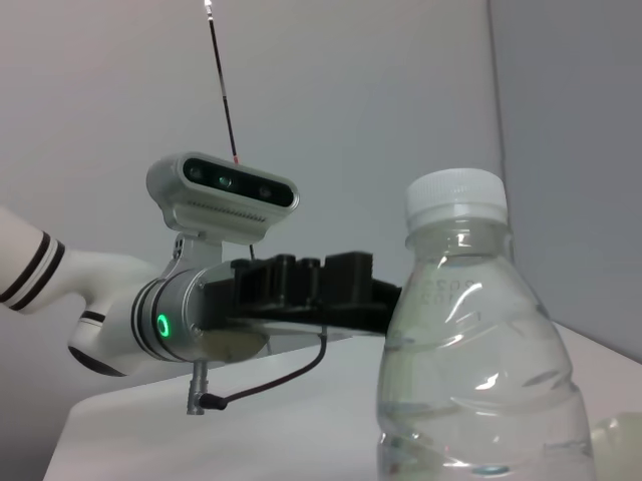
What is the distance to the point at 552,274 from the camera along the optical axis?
754 millimetres

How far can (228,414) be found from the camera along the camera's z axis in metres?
0.625

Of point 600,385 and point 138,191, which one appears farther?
point 138,191

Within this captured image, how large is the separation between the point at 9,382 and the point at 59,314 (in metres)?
0.100

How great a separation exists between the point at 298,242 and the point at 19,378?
369mm

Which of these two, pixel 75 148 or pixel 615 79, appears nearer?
pixel 615 79

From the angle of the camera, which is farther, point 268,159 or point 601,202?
point 268,159

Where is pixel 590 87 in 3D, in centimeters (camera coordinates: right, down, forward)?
(26.8, -15.9, 62.7)

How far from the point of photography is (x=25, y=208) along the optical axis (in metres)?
0.703

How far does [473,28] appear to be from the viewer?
2.542 ft

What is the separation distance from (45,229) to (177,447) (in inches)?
12.22

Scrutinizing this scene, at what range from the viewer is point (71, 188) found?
70.9 cm

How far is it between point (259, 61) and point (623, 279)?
0.473m

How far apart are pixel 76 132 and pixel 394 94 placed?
0.382 m

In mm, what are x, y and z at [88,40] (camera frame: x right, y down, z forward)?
(-267, -226, 685)

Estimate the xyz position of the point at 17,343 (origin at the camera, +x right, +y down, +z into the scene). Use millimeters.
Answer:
(-364, 118, 720)

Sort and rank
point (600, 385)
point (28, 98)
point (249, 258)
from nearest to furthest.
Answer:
point (600, 385) < point (28, 98) < point (249, 258)

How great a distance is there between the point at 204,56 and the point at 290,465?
1.524 feet

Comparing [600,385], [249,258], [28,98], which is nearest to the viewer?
[600,385]

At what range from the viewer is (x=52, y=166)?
701 mm

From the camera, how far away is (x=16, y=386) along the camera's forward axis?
0.729 m

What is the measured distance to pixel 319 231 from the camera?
784 millimetres

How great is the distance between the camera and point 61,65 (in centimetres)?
68.4
